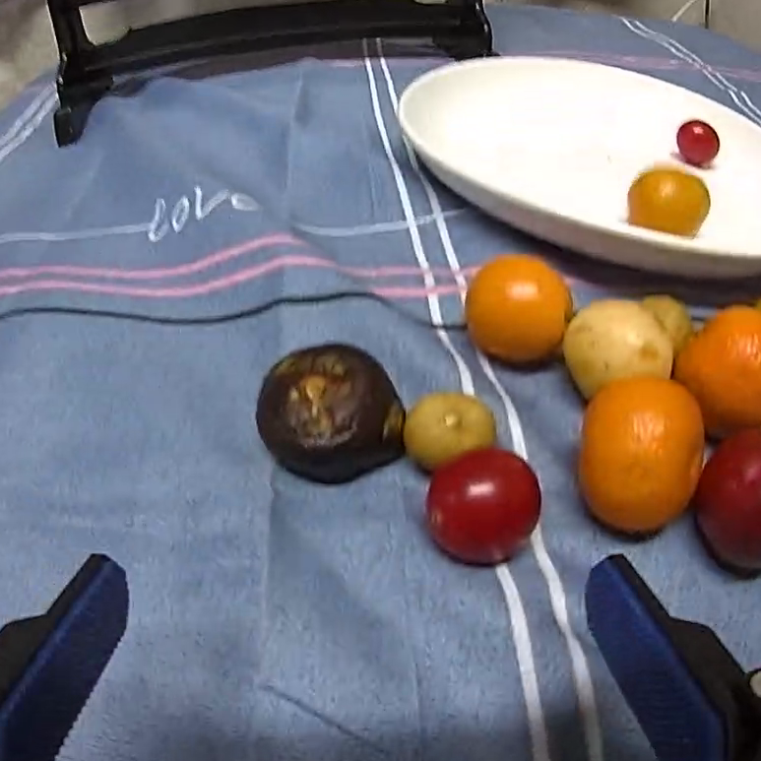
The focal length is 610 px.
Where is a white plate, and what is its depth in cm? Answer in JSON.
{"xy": [538, 141], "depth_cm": 33.3}
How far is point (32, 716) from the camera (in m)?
0.07
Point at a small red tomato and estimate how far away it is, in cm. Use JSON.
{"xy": [482, 501], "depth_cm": 14.9}
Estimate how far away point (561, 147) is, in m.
0.33
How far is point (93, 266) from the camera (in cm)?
26.6
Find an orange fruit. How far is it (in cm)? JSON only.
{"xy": [641, 443], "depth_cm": 14.5}
